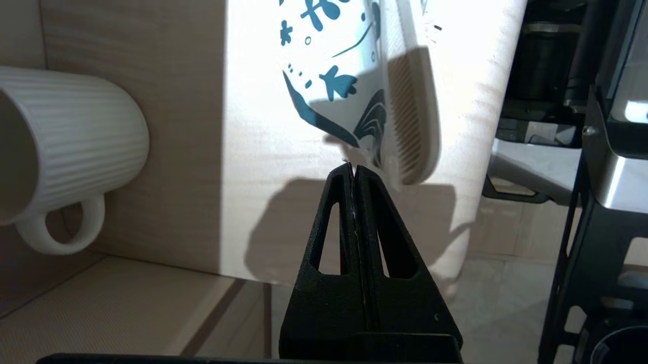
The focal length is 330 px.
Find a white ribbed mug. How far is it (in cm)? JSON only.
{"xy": [73, 124], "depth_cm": 19.8}
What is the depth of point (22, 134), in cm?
17.4
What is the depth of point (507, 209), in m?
0.989
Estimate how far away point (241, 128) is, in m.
0.254
